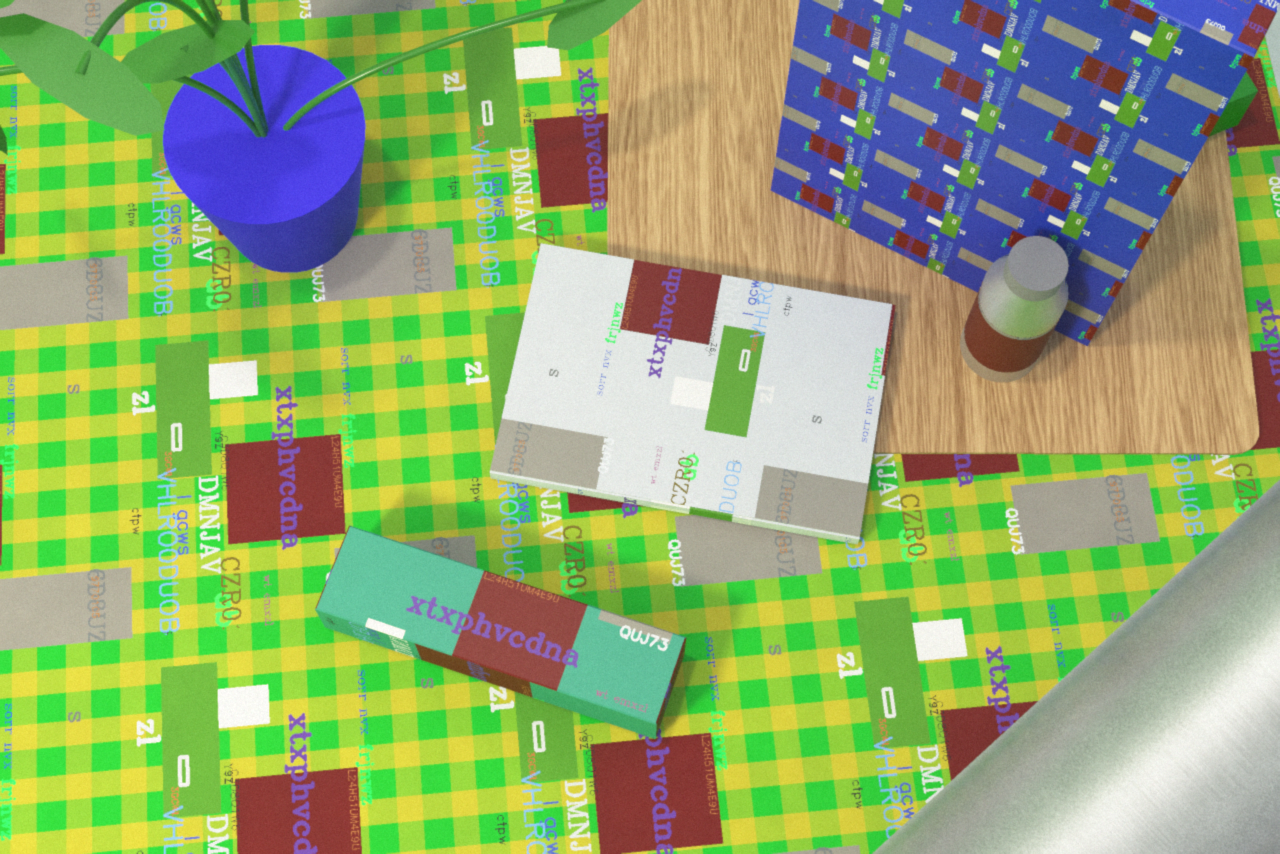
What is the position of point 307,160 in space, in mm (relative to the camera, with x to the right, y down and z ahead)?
(-171, -137, 1026)

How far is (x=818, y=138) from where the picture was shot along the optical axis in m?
1.043

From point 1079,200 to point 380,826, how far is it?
1.526 feet

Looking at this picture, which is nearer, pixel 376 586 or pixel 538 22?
pixel 376 586

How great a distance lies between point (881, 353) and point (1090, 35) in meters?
0.272

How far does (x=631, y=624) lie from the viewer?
1.001m

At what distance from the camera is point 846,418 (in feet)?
3.498

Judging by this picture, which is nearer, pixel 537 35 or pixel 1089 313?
pixel 1089 313

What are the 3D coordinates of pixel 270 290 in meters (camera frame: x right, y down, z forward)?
(-0.205, -0.076, 1.103)

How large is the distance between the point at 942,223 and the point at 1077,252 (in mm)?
79

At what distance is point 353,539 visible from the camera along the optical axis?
1.015m

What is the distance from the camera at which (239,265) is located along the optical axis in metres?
1.108

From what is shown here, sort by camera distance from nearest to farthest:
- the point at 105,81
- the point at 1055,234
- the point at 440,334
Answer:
the point at 105,81 < the point at 1055,234 < the point at 440,334

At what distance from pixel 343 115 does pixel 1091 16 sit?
398 mm

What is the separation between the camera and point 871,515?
1061mm

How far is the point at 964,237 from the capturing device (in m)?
1.056

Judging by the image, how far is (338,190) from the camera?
1.020 meters
